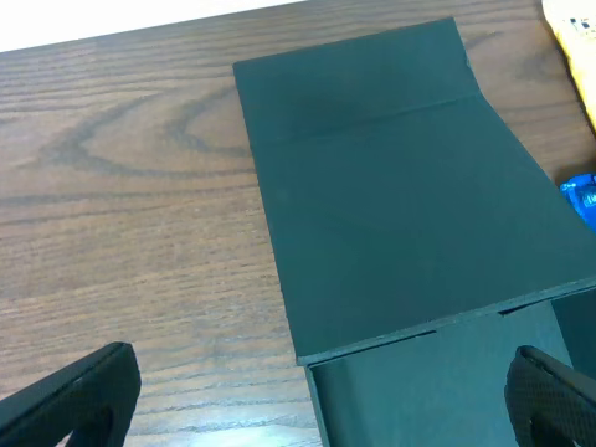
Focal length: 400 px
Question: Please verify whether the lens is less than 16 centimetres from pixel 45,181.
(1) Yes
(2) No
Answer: 2

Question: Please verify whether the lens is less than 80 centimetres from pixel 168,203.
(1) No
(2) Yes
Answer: 2

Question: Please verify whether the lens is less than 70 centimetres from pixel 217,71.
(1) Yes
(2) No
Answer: 1

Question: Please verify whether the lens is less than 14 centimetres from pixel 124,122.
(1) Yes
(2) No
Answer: 2

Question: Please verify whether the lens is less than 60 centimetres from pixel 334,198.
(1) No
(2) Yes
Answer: 2

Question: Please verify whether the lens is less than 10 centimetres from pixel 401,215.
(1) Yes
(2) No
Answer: 2

